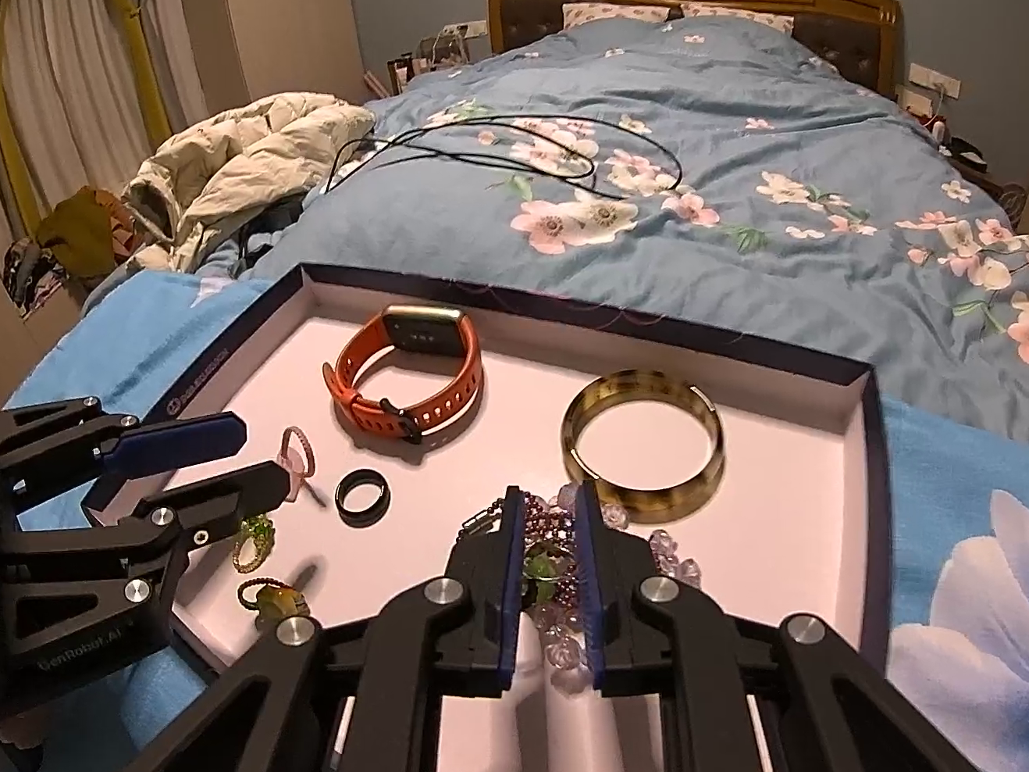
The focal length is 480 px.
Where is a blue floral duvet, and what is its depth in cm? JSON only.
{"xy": [771, 199], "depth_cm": 58.2}
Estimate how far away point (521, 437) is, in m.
0.19
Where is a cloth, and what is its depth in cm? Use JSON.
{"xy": [233, 164], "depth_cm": 62.9}
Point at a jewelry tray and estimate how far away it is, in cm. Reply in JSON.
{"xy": [550, 766], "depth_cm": 10.5}
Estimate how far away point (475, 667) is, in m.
0.07
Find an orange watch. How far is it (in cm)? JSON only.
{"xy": [411, 330], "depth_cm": 21.6}
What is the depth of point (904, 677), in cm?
10.3
